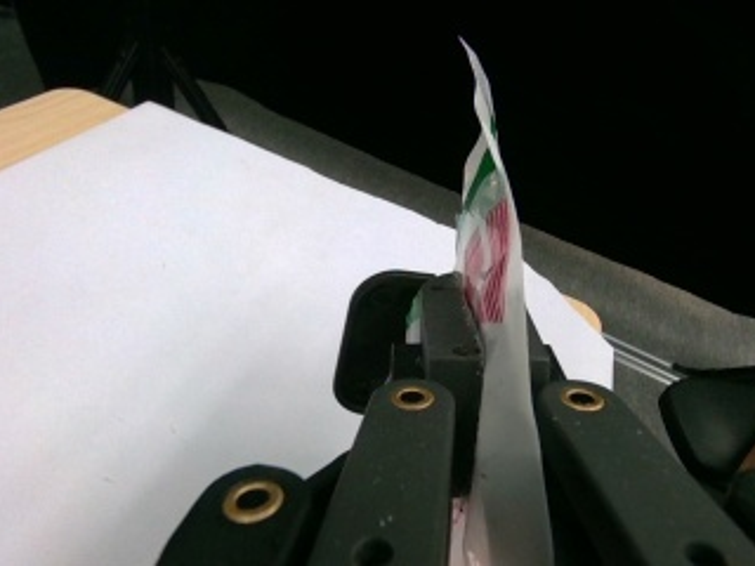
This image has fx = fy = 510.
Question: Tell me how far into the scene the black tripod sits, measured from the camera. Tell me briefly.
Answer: The camera is separated from the black tripod by 1434 millimeters.

